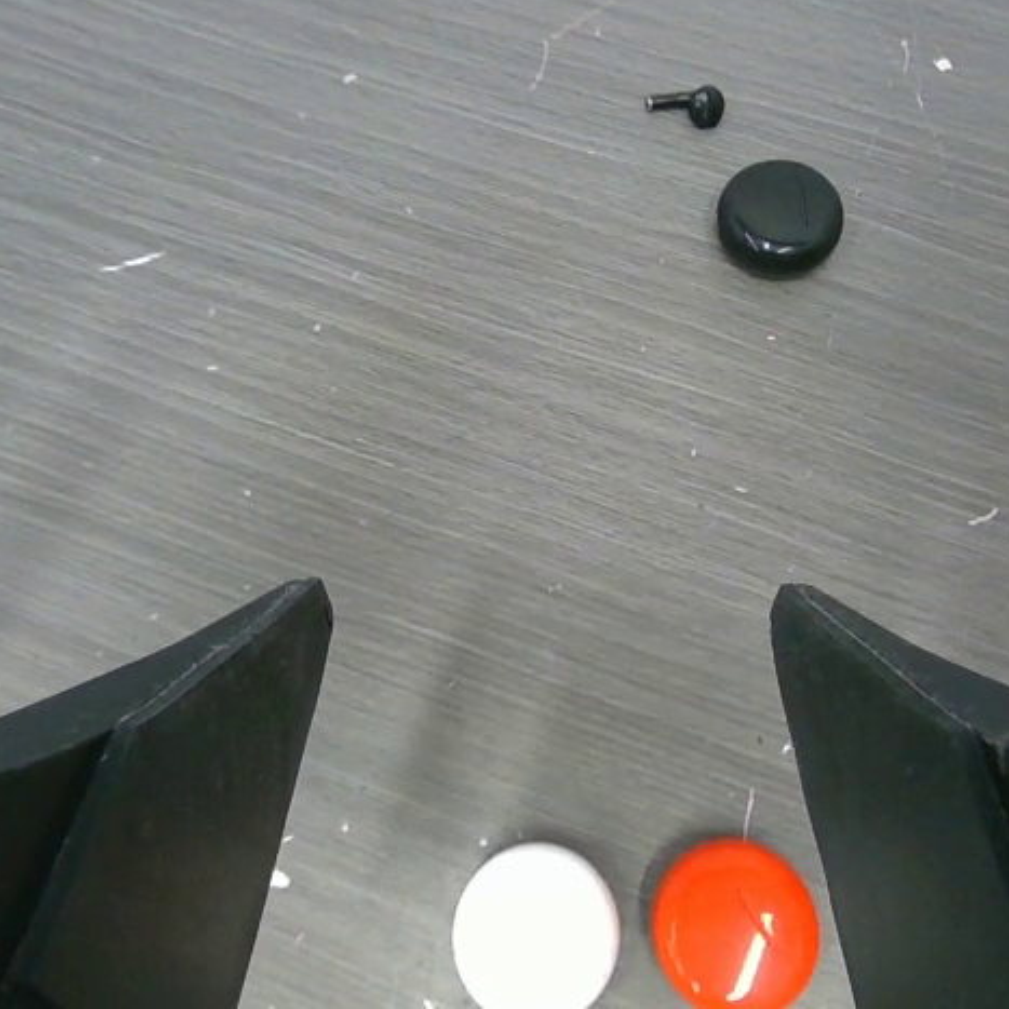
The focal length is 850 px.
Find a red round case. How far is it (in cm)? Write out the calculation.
Location: (737, 927)
Edge pixels: (651, 922), (819, 922)
Span in the image = 819 - 651 = 168 px
Physical span ≈ 4.9 cm
Depth = focal length × physical span / span in the image = 850 × 4.9 / 168 = 24.8 cm
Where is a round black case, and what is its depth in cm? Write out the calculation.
Location: (781, 214)
Edge pixels: (716, 218), (843, 218)
Span in the image = 843 - 716 = 127 px
Physical span ≈ 4.8 cm
Depth = focal length × physical span / span in the image = 850 × 4.8 / 127 = 32.1 cm
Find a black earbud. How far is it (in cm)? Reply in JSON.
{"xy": [690, 106], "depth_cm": 35.6}
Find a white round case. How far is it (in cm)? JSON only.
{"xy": [539, 923], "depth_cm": 24.7}
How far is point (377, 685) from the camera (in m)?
0.285
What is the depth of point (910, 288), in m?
0.335
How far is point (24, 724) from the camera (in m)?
0.085
